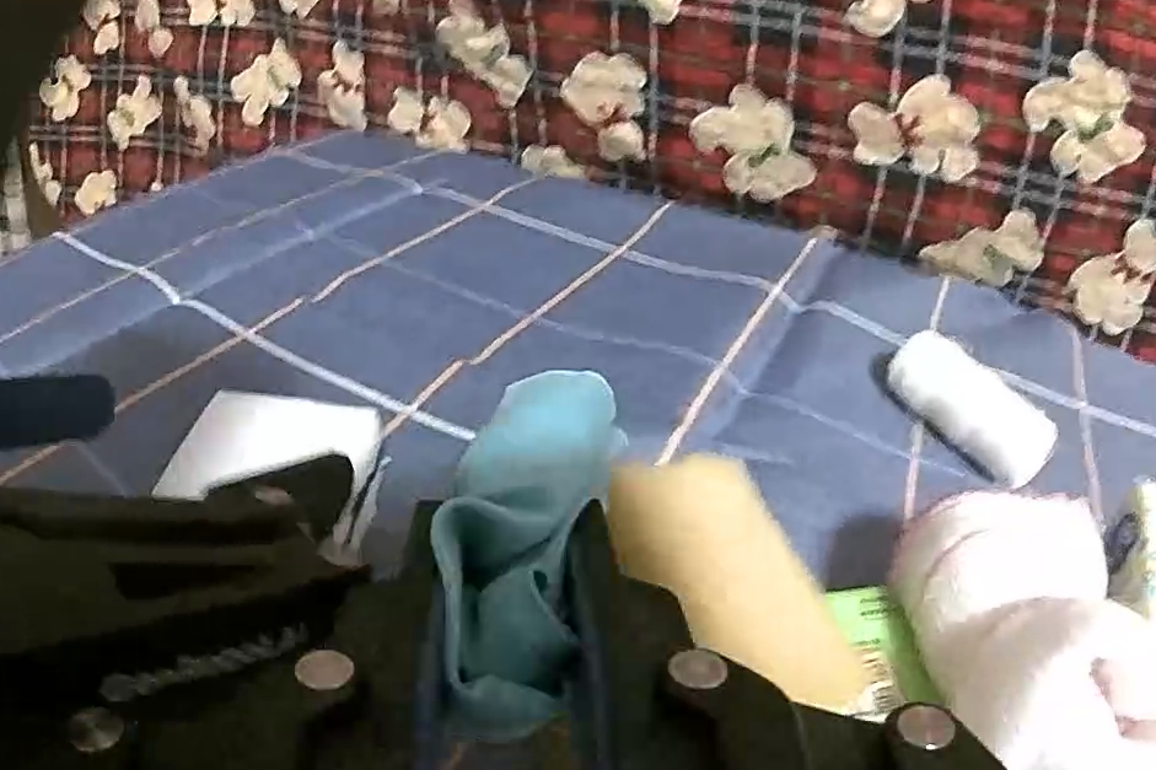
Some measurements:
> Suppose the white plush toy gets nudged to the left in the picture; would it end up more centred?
Yes.
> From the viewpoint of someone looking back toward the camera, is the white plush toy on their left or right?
Left.
